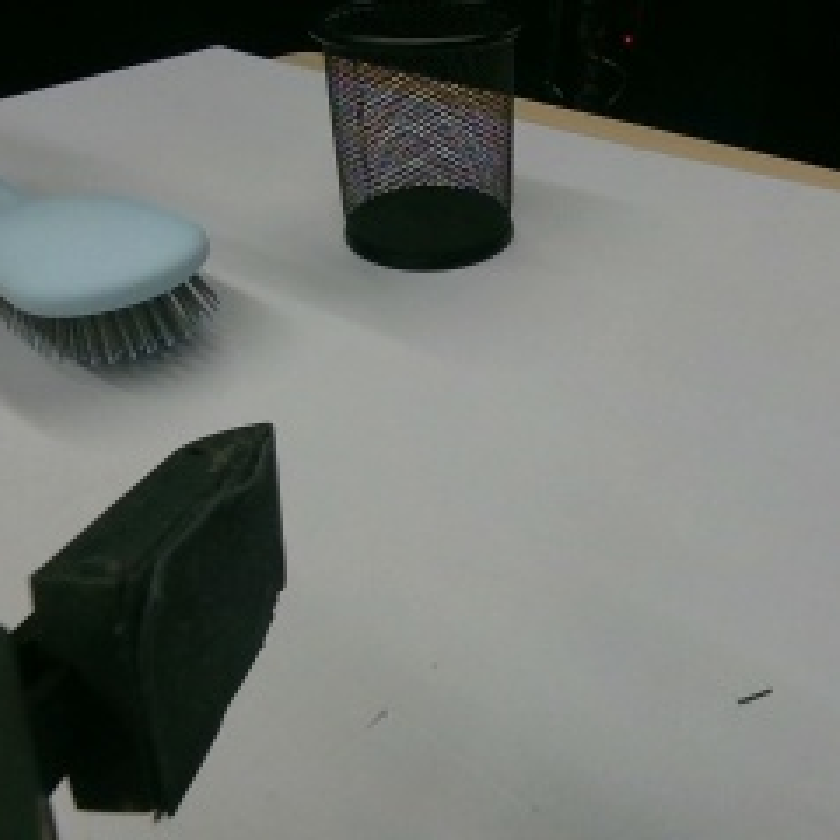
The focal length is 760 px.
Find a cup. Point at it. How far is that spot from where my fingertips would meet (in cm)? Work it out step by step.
Where the fingertips would meet: at (565, 476), depth ≈ 11.2 cm
Cup: at (425, 134), depth ≈ 31.1 cm
Ahead = object depth − fingertip depth = 31.1 − 11.2 = 19.9 cm
Right of the fingertips ≈ -4.1 cm
Down from the fingertips ≈ -12.5 cm
Total distance = √(ahead² + right² + down²) = √(19.9² + (-4.1)² + (-12.5)²) = 23.9 cm
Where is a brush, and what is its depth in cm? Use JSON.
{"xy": [82, 257], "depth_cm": 26.7}
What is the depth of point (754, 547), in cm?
22.5
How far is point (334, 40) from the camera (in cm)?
29.4
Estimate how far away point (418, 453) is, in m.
0.254
